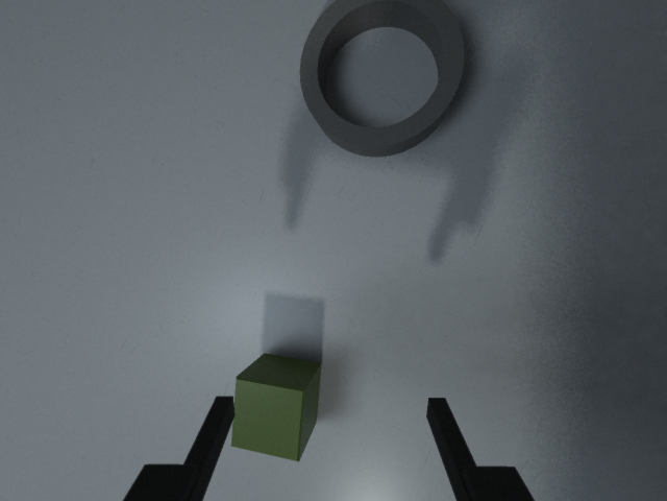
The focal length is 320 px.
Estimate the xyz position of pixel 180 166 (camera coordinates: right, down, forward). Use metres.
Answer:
(-0.119, -0.065, 0.247)

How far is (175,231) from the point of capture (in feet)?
0.817

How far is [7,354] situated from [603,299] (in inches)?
18.56

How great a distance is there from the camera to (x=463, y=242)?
20.8 cm

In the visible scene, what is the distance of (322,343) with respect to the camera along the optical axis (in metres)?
0.228

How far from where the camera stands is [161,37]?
248 mm

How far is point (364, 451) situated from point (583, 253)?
0.195 m

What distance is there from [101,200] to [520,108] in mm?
320

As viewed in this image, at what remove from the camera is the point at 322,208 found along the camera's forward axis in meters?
0.226

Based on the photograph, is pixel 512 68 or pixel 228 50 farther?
pixel 228 50

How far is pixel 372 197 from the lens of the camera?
0.219 m

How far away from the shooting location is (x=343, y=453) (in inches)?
8.92

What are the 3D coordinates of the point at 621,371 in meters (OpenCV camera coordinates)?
(0.175, 0.073, 0.192)

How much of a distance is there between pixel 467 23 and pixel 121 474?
0.429 m

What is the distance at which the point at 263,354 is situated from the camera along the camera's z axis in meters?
0.233

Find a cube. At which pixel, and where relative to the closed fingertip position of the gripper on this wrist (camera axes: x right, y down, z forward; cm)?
[276, 406], offset (-3.3, 2.0, 3.9)

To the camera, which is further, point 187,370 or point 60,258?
point 60,258

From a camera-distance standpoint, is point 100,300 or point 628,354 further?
point 100,300
